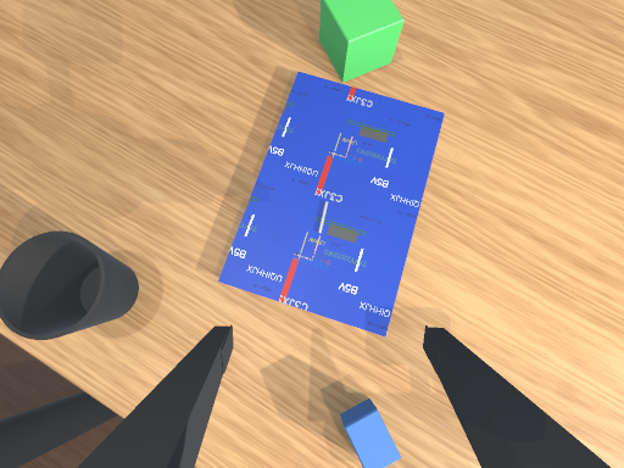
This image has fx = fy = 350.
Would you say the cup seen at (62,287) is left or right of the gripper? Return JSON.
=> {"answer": "left"}
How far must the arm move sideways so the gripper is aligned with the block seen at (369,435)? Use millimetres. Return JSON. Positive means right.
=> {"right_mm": 40}
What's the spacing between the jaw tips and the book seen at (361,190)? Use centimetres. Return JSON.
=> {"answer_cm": 22.6}
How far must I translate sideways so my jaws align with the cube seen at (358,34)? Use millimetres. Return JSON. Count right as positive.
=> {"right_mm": 41}
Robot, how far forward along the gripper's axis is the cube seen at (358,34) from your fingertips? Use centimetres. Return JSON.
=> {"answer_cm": 24.9}
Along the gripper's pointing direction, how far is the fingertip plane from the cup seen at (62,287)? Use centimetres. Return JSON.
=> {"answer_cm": 16.4}
